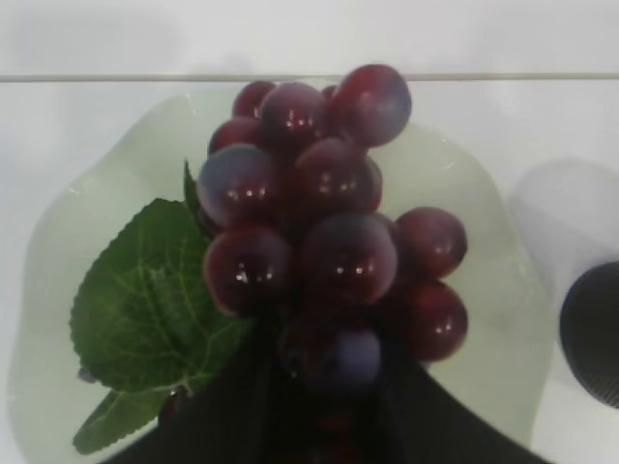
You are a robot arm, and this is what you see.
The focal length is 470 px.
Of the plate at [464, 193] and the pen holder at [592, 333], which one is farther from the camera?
The plate, I'd say.
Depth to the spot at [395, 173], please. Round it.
It's roughly 27 centimetres from the lens.
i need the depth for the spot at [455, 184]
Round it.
Looks like 27 centimetres.
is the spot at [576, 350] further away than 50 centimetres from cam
Nope
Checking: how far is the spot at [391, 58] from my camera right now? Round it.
It's 28 centimetres away.
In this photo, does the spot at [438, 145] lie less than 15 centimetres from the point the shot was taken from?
Nope
